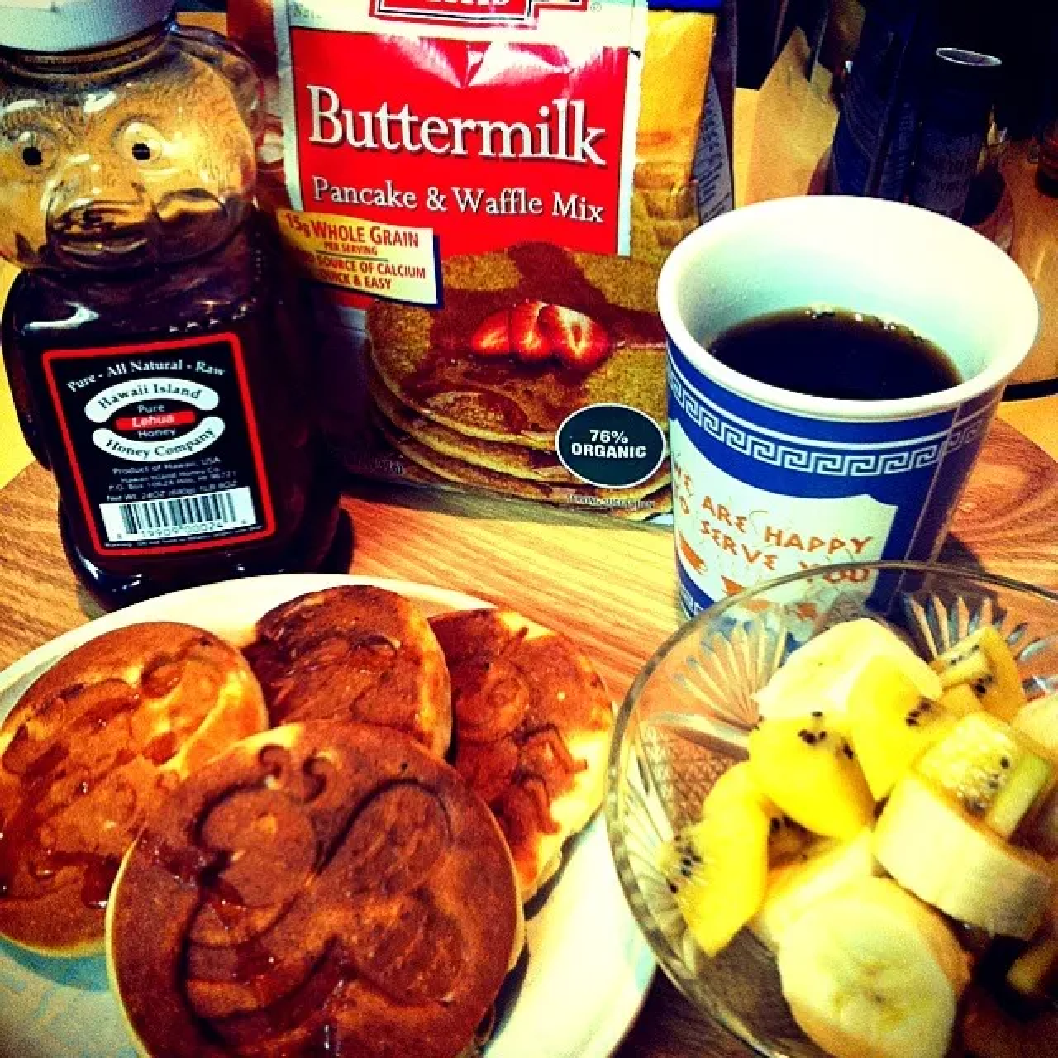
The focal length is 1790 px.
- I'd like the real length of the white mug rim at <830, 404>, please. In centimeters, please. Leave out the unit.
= 8.4
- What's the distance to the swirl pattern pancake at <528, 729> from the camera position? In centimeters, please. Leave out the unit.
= 40.5
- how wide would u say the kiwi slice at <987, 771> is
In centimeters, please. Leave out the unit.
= 2.3
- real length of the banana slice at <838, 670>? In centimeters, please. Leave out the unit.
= 3.7
